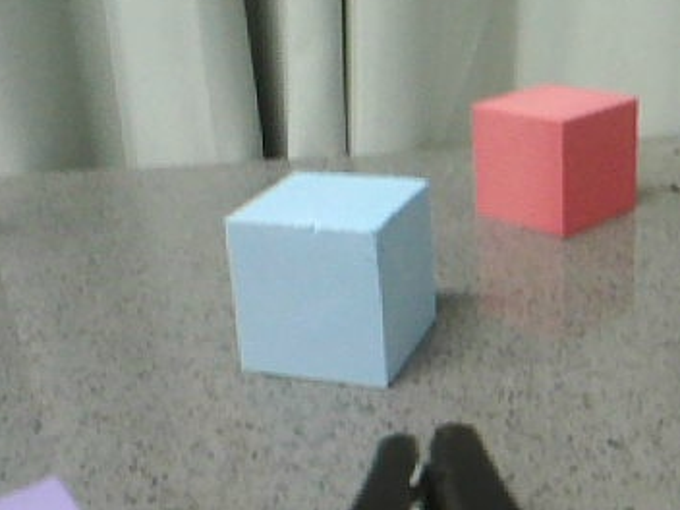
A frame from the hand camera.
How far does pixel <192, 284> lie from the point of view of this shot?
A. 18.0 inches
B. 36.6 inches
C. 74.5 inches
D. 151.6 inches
A
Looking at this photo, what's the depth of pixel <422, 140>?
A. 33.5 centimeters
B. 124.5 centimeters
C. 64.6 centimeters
C
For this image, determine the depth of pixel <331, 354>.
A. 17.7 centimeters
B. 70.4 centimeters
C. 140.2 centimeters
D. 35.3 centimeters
D
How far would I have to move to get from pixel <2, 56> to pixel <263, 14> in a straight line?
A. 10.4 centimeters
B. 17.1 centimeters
B
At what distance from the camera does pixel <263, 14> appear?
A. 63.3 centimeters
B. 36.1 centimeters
A
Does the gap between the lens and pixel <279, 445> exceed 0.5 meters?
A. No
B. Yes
A
